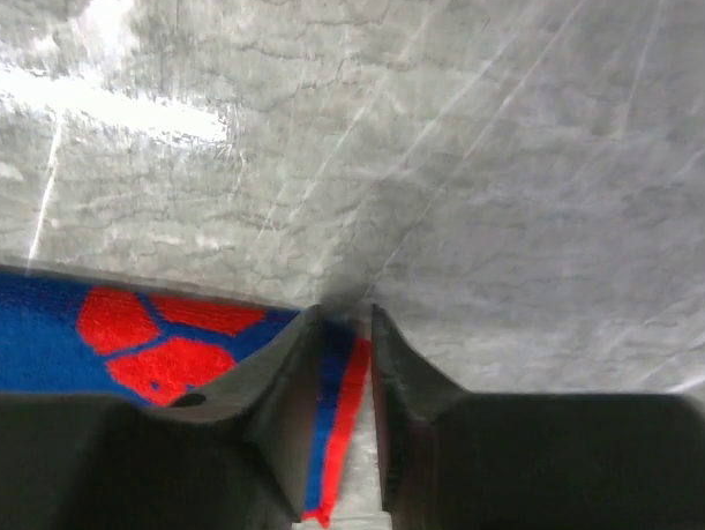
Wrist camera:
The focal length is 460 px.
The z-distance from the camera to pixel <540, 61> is 0.11 meters.
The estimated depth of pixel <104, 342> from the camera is 0.16 meters.
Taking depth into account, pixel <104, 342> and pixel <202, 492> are 0.12 meters apart.
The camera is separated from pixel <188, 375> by 0.16 meters.
